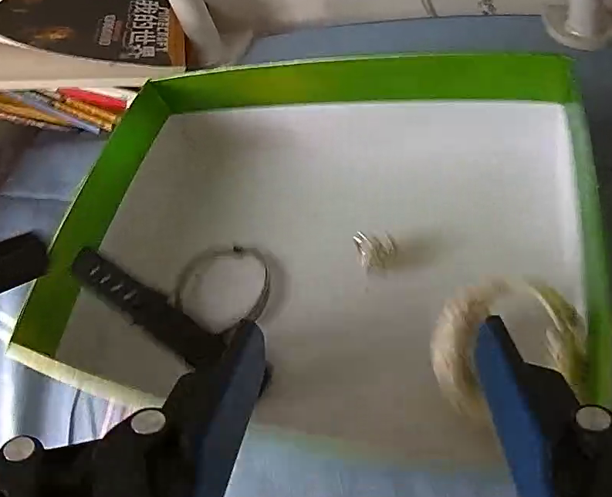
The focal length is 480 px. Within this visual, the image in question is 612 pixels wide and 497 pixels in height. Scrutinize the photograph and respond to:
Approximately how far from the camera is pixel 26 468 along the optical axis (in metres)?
0.07

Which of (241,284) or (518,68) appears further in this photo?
(241,284)

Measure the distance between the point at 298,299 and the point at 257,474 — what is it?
0.10 m

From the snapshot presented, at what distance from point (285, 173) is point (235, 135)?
1.84 inches

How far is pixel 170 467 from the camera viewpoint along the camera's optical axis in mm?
72

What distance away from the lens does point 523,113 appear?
9.72 inches

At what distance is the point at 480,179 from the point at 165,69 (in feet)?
0.89

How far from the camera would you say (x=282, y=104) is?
29.8 cm

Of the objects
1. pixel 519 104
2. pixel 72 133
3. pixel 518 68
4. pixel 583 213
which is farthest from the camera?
pixel 72 133

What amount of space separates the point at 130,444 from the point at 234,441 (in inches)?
0.86

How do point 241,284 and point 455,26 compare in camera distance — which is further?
point 455,26

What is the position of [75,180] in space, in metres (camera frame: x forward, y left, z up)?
(0.396, 0.213, 0.057)

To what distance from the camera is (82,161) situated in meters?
0.41

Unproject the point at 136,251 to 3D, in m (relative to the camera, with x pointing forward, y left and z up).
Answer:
(0.305, 0.113, -0.003)

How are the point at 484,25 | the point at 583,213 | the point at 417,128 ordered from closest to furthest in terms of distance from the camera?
the point at 583,213 → the point at 417,128 → the point at 484,25

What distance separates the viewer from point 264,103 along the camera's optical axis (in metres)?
0.30

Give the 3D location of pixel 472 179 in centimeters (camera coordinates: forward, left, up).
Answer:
(26.9, -9.9, 4.1)

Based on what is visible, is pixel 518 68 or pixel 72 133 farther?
pixel 72 133

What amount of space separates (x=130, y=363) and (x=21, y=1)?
1.252 feet

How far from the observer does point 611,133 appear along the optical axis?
0.25 metres

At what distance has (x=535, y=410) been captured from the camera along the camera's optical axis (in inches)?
2.86

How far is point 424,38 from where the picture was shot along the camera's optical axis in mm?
380

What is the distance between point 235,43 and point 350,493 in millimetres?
403
